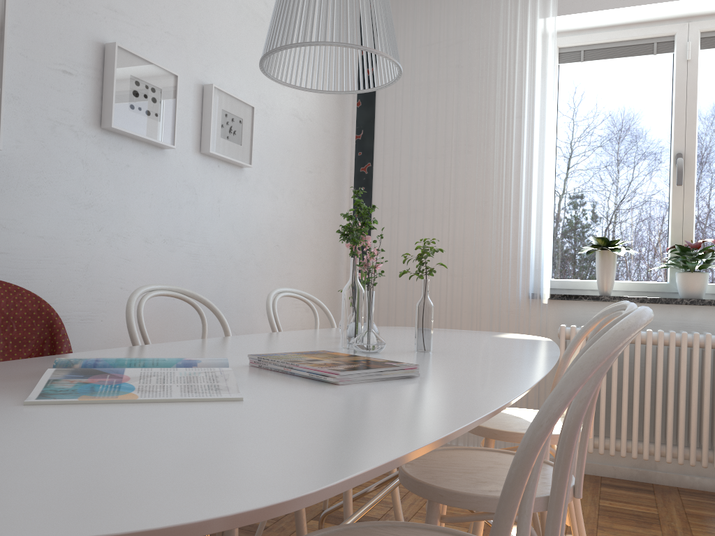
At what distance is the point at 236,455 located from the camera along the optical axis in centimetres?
57

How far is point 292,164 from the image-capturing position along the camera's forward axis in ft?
10.3

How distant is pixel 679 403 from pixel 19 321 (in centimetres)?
276

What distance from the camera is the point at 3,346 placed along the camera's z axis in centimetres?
140

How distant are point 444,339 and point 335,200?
180 cm

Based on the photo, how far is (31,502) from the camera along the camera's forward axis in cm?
43

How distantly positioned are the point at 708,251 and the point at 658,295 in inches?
13.2

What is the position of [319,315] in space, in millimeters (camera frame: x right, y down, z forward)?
(-214, 204, 3479)

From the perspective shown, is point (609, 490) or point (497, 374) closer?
point (497, 374)

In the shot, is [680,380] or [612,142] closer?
[680,380]

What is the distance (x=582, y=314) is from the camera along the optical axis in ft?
10.8

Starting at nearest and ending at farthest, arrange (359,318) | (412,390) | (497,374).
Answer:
(412,390), (497,374), (359,318)

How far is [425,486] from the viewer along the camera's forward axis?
52.1 inches

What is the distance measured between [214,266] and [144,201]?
48 cm

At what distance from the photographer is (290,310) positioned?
317cm

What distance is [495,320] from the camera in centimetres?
337

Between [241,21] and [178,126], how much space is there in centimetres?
68

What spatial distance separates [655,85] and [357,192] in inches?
101

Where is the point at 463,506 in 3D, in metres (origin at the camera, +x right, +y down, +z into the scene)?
(0.22, 0.47, 1.27)

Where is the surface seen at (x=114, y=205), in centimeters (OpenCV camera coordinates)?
(-80, -24, 204)

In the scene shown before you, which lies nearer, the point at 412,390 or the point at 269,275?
the point at 412,390

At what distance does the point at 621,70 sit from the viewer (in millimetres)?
3473

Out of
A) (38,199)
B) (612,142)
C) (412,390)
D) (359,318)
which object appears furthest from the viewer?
(612,142)
